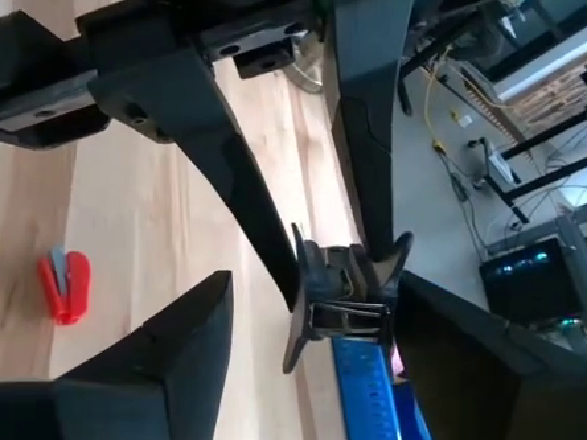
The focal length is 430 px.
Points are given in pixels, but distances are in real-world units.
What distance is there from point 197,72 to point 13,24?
0.046m

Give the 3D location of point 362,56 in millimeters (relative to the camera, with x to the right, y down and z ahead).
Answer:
(17, -40, 105)

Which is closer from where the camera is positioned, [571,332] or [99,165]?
[99,165]

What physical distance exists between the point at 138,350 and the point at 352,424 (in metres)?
0.321

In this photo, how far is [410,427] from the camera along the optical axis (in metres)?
0.336

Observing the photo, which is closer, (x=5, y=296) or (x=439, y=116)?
(x=5, y=296)

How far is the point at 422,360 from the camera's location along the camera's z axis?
3.48 inches

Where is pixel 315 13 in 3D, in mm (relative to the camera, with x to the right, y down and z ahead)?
(6, -57, 118)

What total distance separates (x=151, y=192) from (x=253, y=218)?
0.220 m

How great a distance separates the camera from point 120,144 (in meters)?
0.311

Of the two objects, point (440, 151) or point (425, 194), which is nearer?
point (425, 194)

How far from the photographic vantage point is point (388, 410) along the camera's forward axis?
1.032ft

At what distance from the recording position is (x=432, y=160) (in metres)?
3.068

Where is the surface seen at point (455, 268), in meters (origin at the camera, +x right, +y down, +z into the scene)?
(0.972, 0.293, 2.619)

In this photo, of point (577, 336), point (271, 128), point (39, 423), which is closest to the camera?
point (39, 423)

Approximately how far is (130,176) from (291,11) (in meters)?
0.227

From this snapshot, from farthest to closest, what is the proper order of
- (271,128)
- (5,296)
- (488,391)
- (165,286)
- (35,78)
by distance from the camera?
(271,128), (165,286), (5,296), (35,78), (488,391)

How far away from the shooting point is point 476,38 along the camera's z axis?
120.87 inches

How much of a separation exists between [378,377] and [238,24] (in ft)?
0.930

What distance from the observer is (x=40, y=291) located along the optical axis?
234 mm

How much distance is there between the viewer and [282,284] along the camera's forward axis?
11.9 cm

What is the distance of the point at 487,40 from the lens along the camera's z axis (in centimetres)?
297.9

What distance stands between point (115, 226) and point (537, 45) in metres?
5.351
